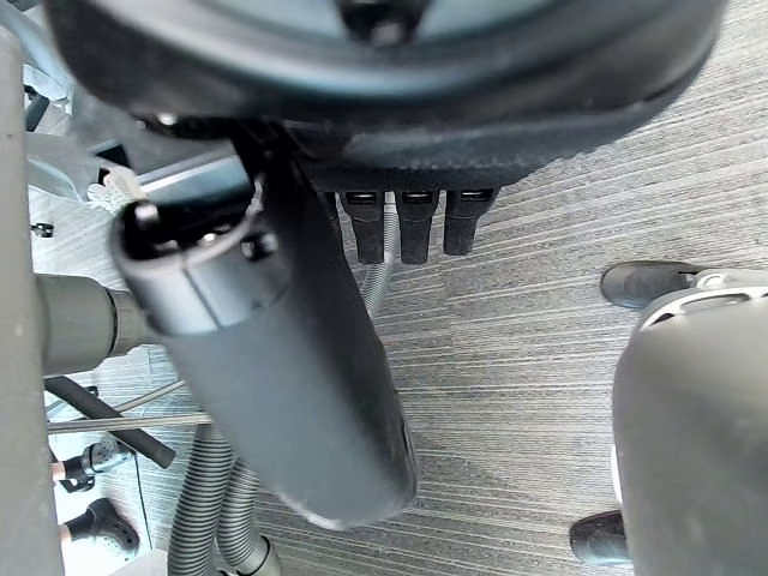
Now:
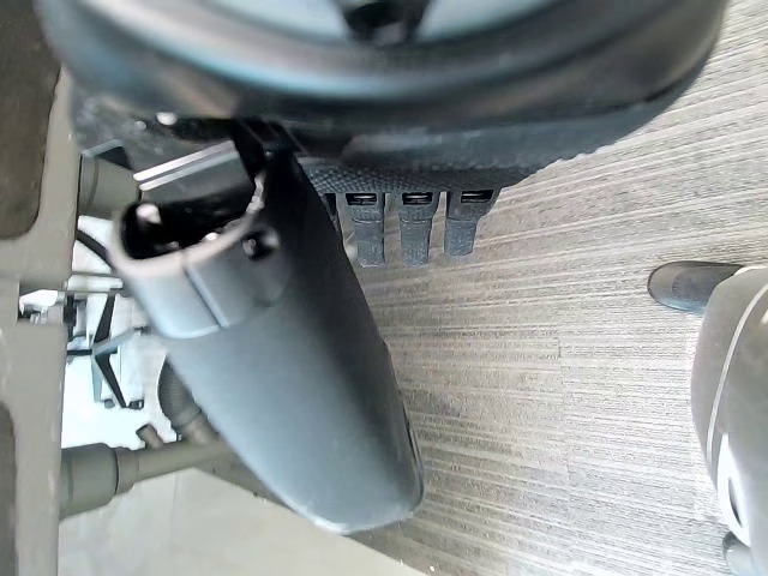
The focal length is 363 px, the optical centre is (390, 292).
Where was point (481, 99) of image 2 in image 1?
on the gripper
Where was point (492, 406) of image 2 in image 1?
[541, 470]
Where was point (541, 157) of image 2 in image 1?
on the gripper
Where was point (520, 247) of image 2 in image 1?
[555, 295]
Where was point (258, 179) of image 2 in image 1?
on the gripper
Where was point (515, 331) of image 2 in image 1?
[560, 388]
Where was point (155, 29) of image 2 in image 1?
on the gripper
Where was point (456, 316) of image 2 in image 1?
[487, 372]
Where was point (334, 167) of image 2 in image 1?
on the gripper
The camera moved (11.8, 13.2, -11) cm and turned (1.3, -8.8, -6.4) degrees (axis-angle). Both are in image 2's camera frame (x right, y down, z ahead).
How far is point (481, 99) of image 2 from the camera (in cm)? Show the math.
Match in image 1: it moves with the camera, so can't triangulate
Estimated depth: about 4.7 cm
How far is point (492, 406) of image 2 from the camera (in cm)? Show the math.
Match in image 1: (541, 470)
Lens distortion: small
Corrected for the turn = (541, 470) rotated by (-1.3, 8.8, 6.4) degrees = (590, 515)
Disparity in y = 515 - 406 = 109 px
Pixels from centre = 515 - 292 = 223 px
Depth = (focal length * move down - pixels from centre * move ahead) / disparity = (363 * 13.2 - 223 * (-11)) / 109 = (4791.6 - (-2453)) / 109 = 7244.6 / 109 = 66.5 cm
